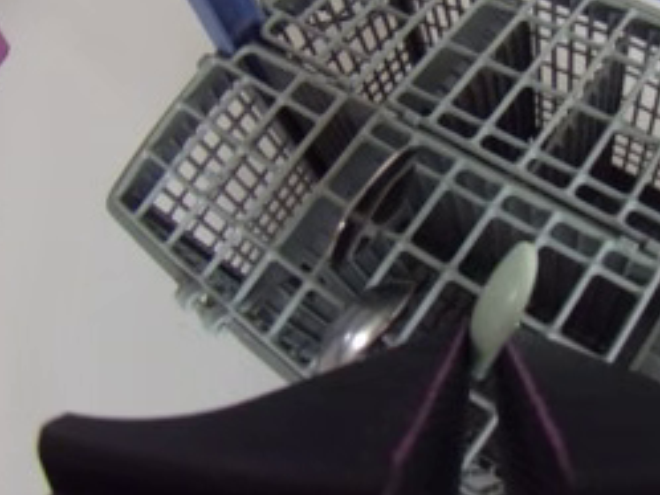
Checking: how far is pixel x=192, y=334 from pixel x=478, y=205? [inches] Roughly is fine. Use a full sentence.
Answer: The direct distance between pixel x=192, y=334 and pixel x=478, y=205 works out to 8 inches.
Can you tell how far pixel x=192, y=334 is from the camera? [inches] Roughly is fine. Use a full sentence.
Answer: Seen from the camera, pixel x=192, y=334 lies at a depth of 12 inches.
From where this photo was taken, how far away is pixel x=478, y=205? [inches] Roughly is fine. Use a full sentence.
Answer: By my estimate, pixel x=478, y=205 is 6 inches from the camera.
